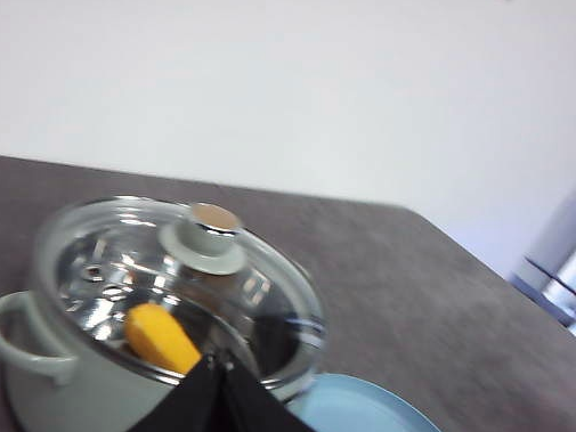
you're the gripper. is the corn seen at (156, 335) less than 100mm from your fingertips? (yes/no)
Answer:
no
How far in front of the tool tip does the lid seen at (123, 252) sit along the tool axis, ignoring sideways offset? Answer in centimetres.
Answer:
30.8cm
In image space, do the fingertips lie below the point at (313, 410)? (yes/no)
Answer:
no
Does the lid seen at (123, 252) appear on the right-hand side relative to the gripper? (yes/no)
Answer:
no
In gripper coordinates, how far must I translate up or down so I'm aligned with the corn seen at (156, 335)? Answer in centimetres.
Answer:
13.3cm down
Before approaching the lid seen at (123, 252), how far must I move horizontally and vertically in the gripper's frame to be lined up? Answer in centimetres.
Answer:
8.3cm left, then 7.8cm down
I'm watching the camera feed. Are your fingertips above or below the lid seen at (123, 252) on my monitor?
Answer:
below
